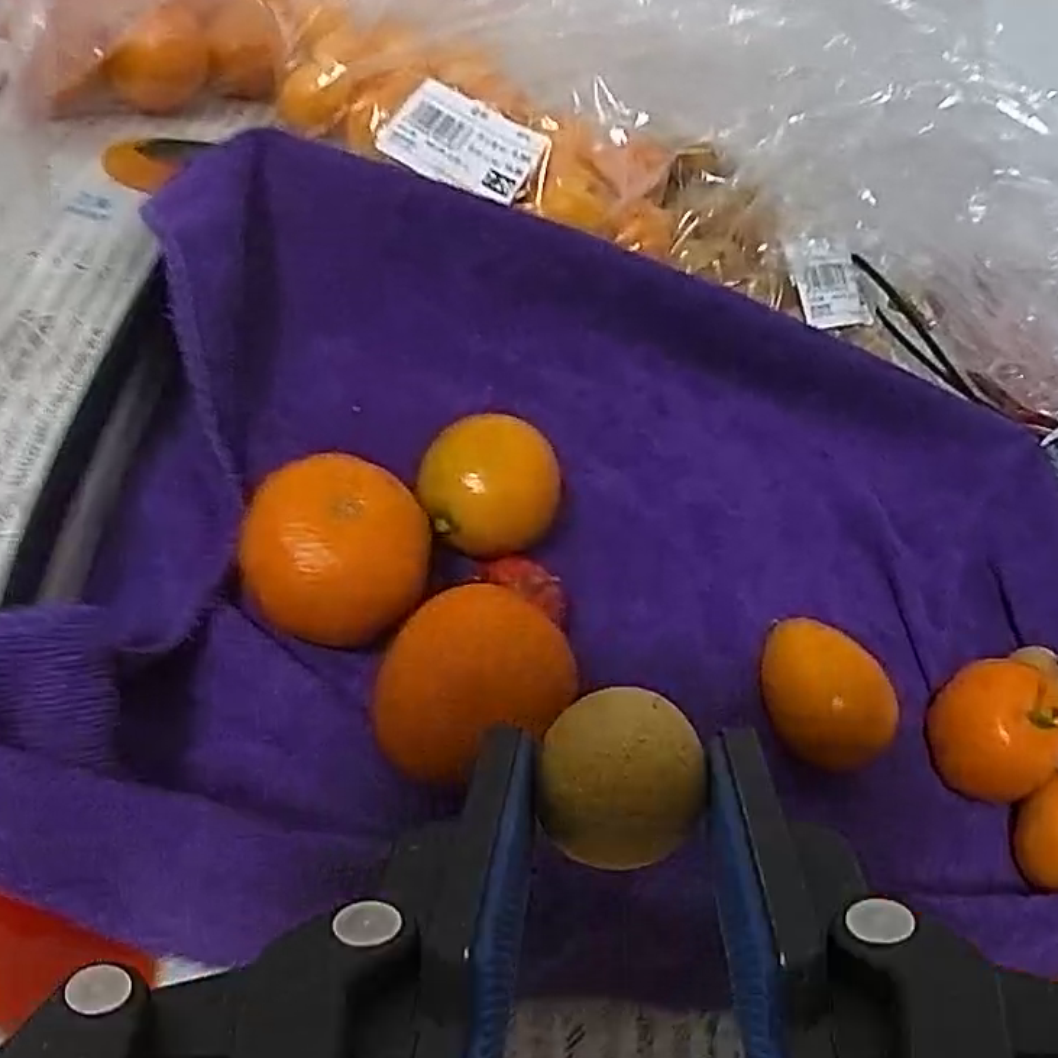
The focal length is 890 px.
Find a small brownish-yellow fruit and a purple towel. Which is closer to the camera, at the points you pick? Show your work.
Small brownish-yellow fruit: pixel (620, 773), depth ≈ 11.0 cm
Purple towel: pixel (154, 766), depth ≈ 14.7 cm
Depths: 11.0 < 14.7
Answer: small brownish-yellow fruit
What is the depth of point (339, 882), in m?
0.13
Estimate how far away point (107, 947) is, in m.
0.13
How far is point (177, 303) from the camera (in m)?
0.18
